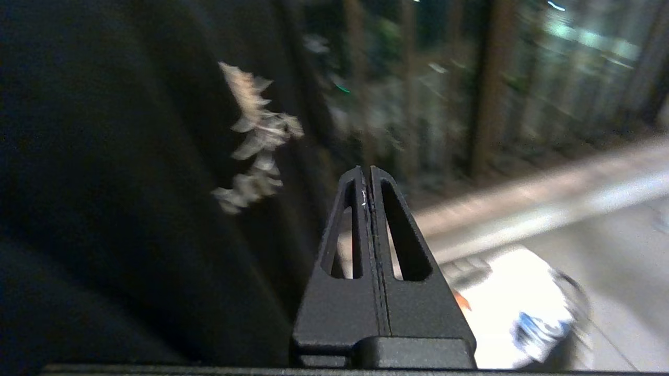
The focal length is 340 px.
Q: In the actual world, pixel column 595, row 239 is how far from pixel column 557, row 349?
a) 29.6 inches b) 14.5 inches
A: a) 29.6 inches
Q: Depth check: which is nearer the camera, pixel column 629, row 351 or pixel column 595, row 239?
a) pixel column 629, row 351 b) pixel column 595, row 239
A: a) pixel column 629, row 351
Q: Not the pixel distance, the real one: how far is pixel column 629, row 351 from pixel column 540, row 177?
a) 23.5 inches b) 48.8 inches
A: a) 23.5 inches
Q: Tell me the distance from the camera to pixel column 540, row 177.
a) 229.9 inches b) 48.9 inches c) 22.6 inches d) 106.0 inches
A: b) 48.9 inches
